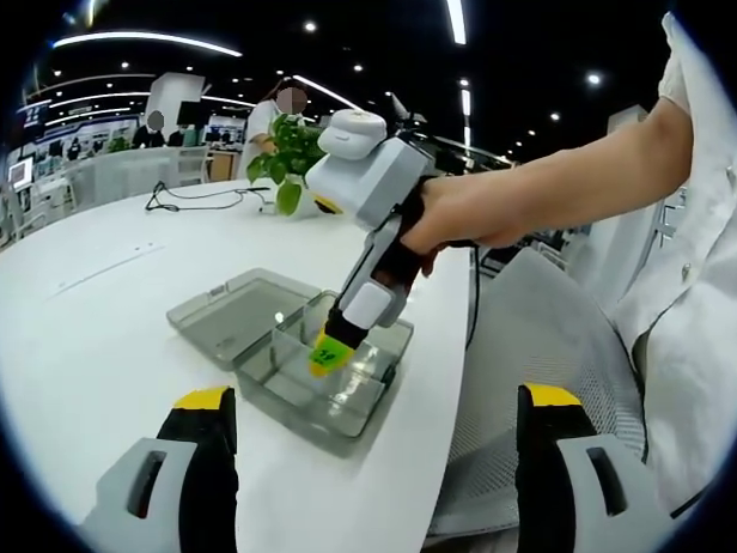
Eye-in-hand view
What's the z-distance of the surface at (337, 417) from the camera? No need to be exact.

20 cm

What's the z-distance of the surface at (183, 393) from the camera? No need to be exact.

17 cm

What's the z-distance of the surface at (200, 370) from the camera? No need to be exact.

20 cm

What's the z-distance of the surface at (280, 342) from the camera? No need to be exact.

22 cm

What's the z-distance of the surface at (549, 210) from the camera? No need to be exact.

13 cm

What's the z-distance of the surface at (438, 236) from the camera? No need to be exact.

15 cm

